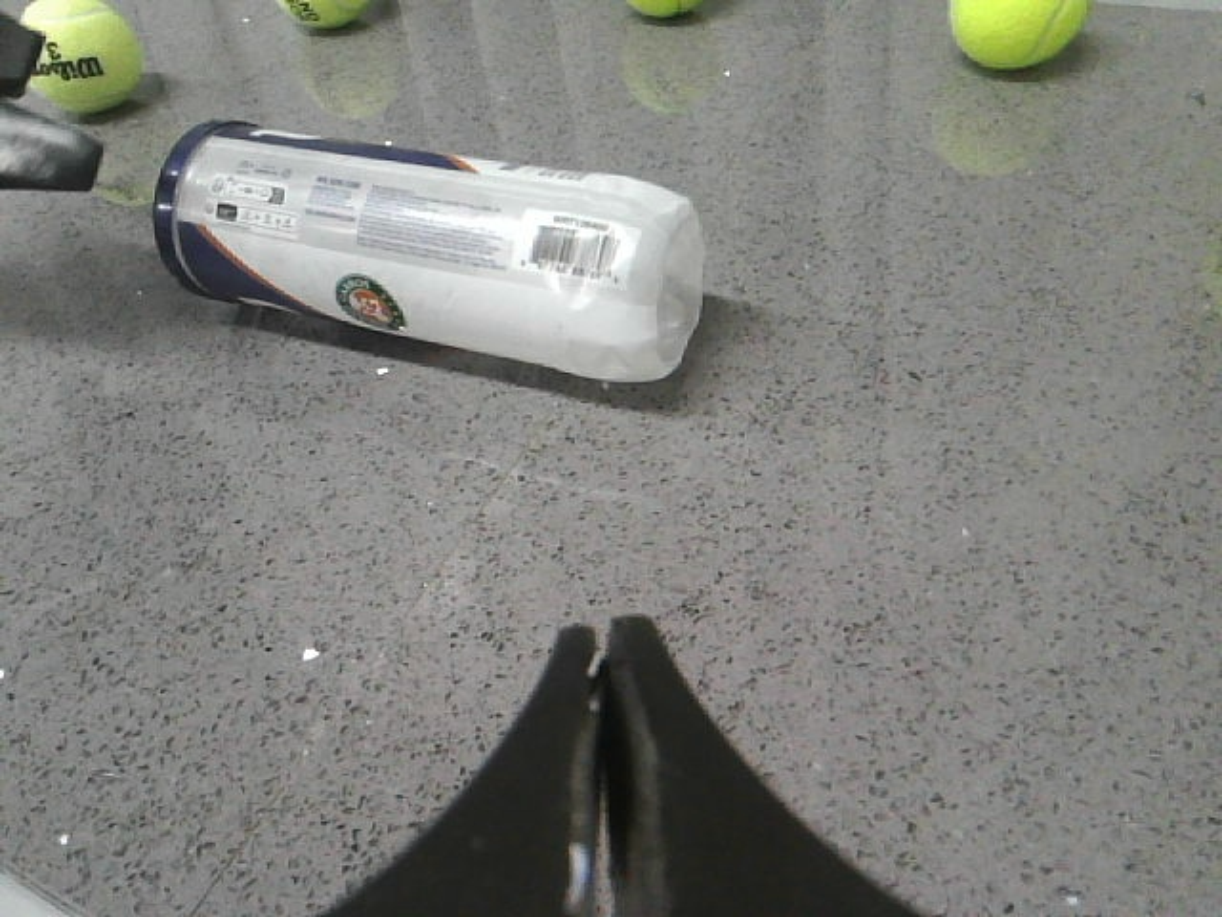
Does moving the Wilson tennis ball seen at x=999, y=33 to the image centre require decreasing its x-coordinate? yes
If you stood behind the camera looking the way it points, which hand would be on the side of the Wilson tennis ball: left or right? right
